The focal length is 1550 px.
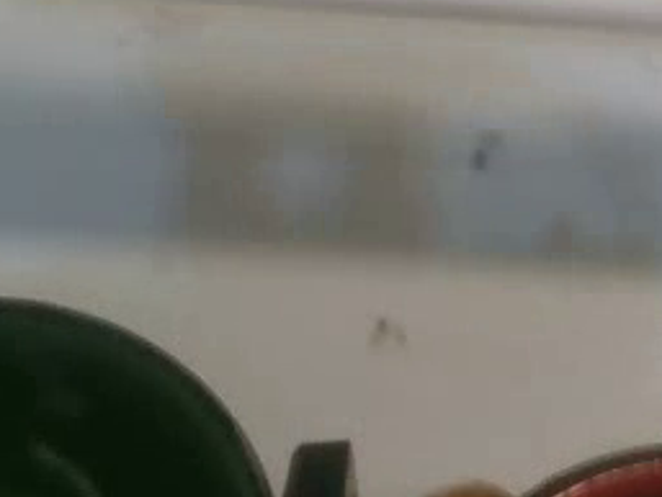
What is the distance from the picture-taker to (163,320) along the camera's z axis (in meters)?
0.464

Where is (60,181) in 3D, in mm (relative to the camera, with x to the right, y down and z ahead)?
(-83, -21, 486)

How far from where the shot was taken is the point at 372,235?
0.482 m

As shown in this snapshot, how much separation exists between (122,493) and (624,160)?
0.197 metres

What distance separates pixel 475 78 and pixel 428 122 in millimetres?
24

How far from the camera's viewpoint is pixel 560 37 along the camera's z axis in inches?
20.57

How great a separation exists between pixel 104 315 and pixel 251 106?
87mm

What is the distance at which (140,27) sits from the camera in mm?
516

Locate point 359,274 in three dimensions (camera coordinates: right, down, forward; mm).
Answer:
(9, 8, 475)

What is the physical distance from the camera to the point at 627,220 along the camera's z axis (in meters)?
0.488

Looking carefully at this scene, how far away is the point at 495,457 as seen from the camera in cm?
44.7

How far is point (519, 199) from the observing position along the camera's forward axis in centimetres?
49.0

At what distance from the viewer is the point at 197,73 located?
508 mm

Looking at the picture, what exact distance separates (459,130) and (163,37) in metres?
0.102

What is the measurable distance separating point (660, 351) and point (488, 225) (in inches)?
2.60

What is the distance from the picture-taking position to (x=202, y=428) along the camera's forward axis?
1.274 feet

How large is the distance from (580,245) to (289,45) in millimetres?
118

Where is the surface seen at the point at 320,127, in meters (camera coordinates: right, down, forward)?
(-0.003, -0.039, 0.501)
